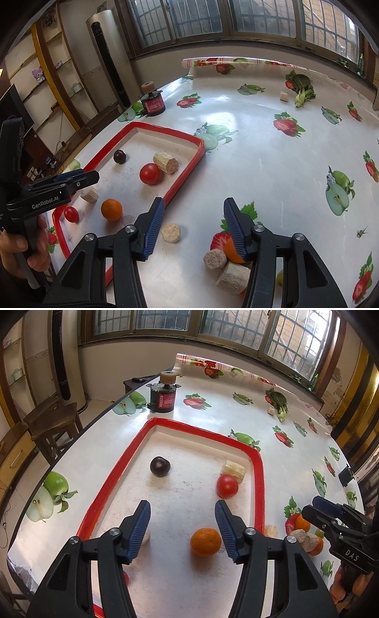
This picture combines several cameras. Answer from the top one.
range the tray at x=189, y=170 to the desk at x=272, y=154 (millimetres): 141
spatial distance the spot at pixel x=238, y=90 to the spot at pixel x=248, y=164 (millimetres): 288
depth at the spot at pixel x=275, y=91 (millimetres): 360
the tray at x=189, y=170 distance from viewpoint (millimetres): 209
